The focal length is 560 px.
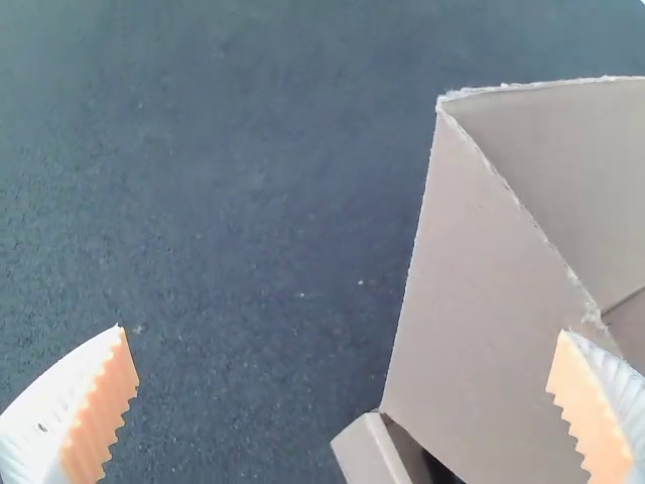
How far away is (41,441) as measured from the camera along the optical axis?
8.2 centimetres

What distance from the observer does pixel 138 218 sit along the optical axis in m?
0.314

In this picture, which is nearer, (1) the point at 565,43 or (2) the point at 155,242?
(2) the point at 155,242

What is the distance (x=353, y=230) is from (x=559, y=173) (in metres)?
0.169

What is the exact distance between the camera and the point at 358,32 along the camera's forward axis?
43.3 cm

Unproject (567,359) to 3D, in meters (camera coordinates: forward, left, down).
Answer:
(0.117, -0.051, 0.025)

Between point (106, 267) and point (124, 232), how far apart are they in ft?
0.083

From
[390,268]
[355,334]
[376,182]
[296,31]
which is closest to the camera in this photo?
[355,334]

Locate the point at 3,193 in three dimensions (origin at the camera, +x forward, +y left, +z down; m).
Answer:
(0.300, 0.229, -0.039)

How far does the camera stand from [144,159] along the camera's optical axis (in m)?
0.334

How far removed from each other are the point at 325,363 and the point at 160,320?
93 millimetres

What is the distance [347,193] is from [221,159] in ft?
0.275

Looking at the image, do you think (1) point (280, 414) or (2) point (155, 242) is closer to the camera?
(1) point (280, 414)

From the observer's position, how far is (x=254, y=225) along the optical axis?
328mm

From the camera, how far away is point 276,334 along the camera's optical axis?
29.9 centimetres

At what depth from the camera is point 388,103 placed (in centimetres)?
39.9

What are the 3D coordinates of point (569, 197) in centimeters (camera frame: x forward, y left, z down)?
(19.8, -8.5, -2.1)

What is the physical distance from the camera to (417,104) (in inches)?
15.93

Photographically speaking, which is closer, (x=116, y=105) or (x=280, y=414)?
(x=280, y=414)

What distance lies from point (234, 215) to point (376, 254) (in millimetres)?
89

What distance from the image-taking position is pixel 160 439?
258mm

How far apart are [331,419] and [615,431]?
0.689 ft

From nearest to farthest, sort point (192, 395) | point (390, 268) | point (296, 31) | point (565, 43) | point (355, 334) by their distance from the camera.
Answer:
point (192, 395) < point (355, 334) < point (390, 268) < point (296, 31) < point (565, 43)
